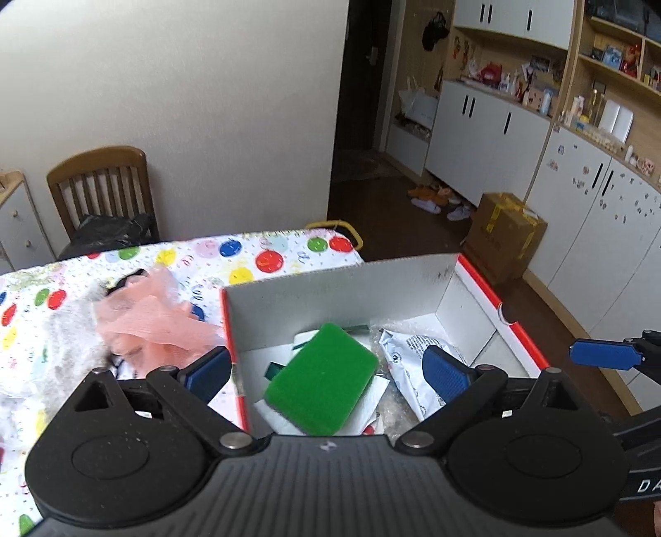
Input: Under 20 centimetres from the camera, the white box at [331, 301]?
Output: nope
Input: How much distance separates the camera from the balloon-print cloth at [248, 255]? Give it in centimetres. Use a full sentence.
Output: The camera is separated from the balloon-print cloth at [248, 255] by 47.9 centimetres.
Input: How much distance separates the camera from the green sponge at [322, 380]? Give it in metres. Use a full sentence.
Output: The green sponge at [322, 380] lies at roughly 0.261 metres from the camera.
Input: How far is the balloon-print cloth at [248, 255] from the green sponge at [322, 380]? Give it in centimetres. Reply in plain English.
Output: Straight-line distance, the balloon-print cloth at [248, 255] to the green sponge at [322, 380]: 27.8 centimetres.
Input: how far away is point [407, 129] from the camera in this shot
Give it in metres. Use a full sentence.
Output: From the viewpoint of this photo, point [407, 129] is 2.489 metres away.
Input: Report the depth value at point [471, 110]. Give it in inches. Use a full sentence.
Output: Looking through the camera, point [471, 110] is about 68.6 inches away.
